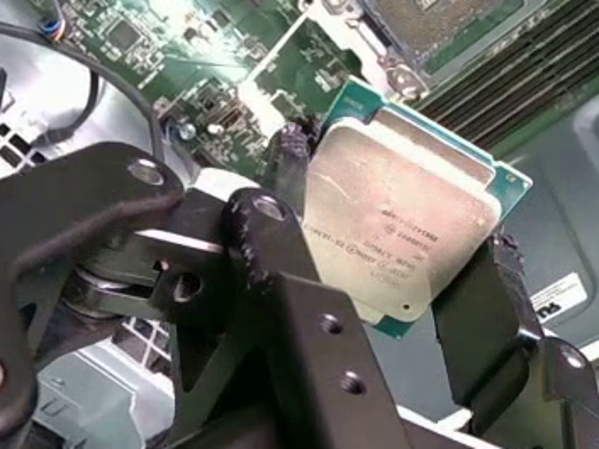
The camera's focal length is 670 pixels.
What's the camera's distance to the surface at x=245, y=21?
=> 30.8 cm.
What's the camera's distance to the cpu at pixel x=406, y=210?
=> 14.4 cm.
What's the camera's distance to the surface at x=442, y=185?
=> 14.0 cm.
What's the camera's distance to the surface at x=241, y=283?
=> 10.2 cm.
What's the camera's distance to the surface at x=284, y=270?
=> 10.0 cm.
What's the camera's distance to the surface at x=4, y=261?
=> 7.9 cm.
